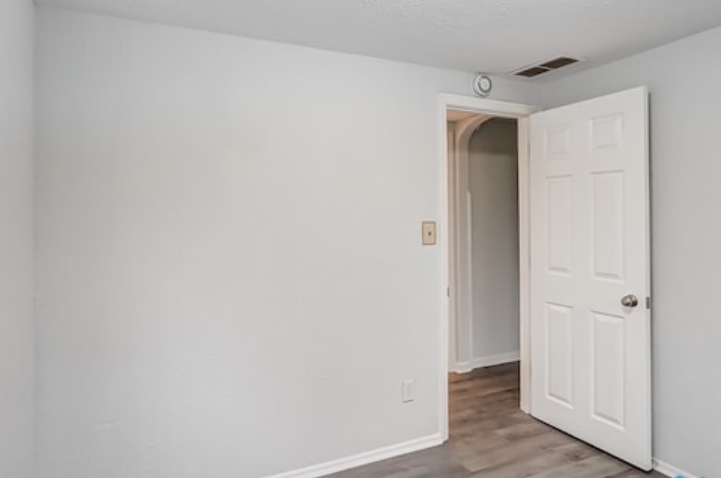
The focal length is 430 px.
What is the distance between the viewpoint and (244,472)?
2137mm

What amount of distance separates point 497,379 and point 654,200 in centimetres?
200

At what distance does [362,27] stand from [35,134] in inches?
59.5

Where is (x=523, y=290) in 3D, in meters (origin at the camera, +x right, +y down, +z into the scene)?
(1.12, 0.36, 3.12)

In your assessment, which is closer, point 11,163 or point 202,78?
point 11,163

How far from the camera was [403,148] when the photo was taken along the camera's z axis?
8.39ft

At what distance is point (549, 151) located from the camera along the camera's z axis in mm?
2866

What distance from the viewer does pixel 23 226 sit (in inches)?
61.5

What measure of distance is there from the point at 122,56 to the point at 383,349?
1.99m

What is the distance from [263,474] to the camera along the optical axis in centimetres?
218

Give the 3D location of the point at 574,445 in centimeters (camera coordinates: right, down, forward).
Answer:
(127, 123, 273)

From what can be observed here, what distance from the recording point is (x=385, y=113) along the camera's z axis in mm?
2496

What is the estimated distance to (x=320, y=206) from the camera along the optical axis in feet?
7.57

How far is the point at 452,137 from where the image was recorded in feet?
13.1

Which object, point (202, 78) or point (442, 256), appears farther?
point (442, 256)

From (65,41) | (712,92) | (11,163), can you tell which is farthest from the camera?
(712,92)

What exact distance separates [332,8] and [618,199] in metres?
1.85

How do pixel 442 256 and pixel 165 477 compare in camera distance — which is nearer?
pixel 165 477

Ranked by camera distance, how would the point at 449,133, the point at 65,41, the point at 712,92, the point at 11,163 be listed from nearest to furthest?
the point at 11,163 < the point at 65,41 < the point at 712,92 < the point at 449,133

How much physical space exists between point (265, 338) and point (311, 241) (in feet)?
1.81

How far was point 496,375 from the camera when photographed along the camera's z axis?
394cm

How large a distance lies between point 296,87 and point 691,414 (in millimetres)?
2604

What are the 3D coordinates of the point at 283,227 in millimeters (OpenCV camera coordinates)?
(-404, -60, 2209)
